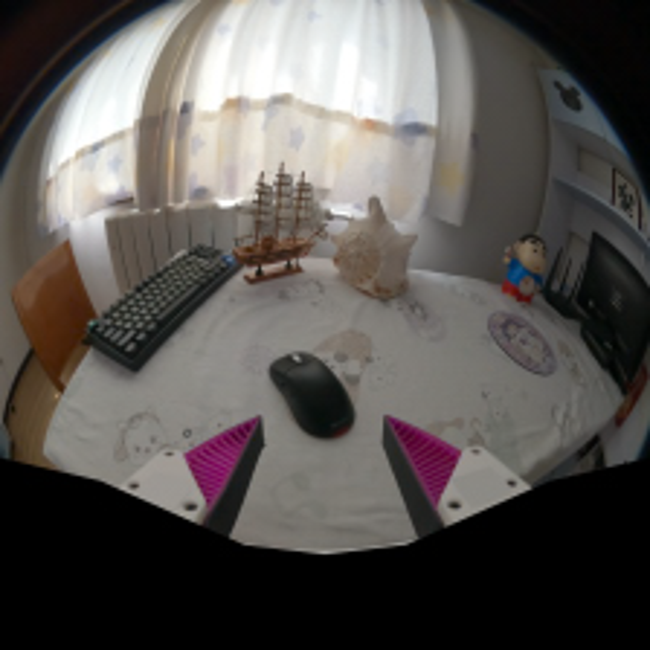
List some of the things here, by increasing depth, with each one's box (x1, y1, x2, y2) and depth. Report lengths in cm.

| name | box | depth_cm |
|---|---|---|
| black computer mouse | [270, 351, 354, 438] | 26.2 |
| black keyboard | [84, 244, 241, 371] | 28.5 |
| purple round coaster | [488, 313, 557, 374] | 44.8 |
| wooden model ship | [232, 162, 325, 284] | 46.7 |
| large beige seashell | [331, 197, 418, 299] | 49.3 |
| cartoon boy figurine | [502, 235, 546, 302] | 55.2 |
| white radiator | [104, 203, 334, 293] | 70.9 |

